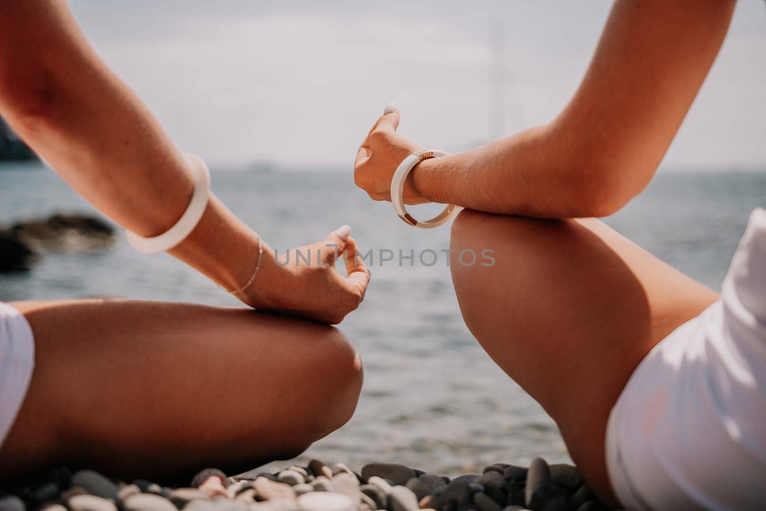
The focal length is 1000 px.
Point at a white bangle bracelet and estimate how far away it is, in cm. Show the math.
Location: (185, 218)
Endpoints: (151, 253), (209, 171)
Size in pixels = √((209 - 151)² + (253 - 171)²) = 100 px
Physical size ≈ 7.2 cm
Distance from the camera = focal length · physical size / size in pixels = 1000 · 7.2 / 100 = 72.0 cm
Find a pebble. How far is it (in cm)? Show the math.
Location: (388, 472)
Endpoints: (362, 470), (414, 475)
Size in pixels = √((414 - 362)² + (475 - 470)²) = 52 px
Physical size ≈ 4.6 cm
Distance from the camera = focal length · physical size / size in pixels = 1000 · 4.6 / 52 = 88.5 cm
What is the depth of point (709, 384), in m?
0.600
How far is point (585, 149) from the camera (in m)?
0.649
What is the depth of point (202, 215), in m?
0.720
